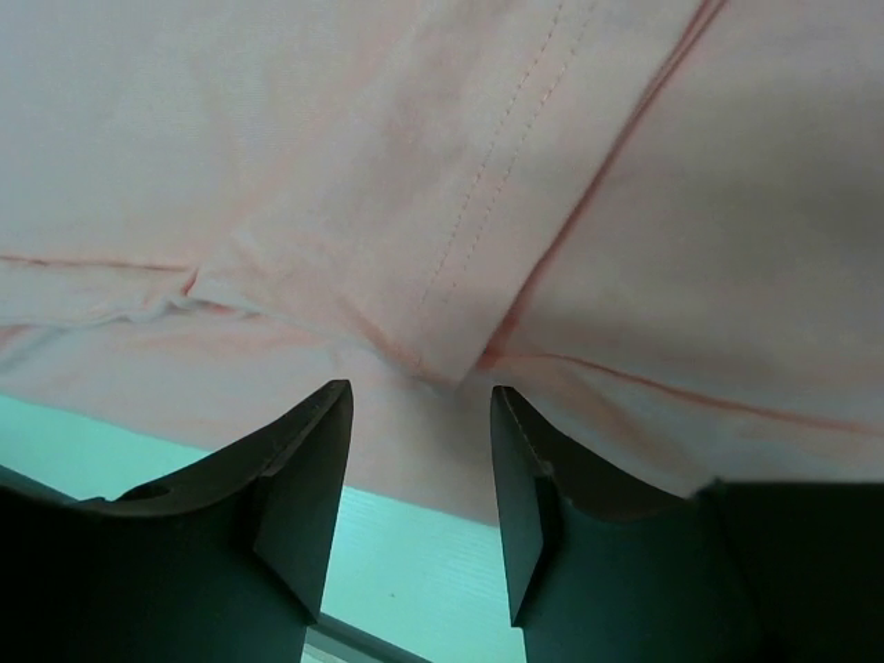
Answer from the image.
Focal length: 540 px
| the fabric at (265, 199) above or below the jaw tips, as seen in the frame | Above. |
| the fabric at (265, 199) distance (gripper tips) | 8.1 centimeters. |
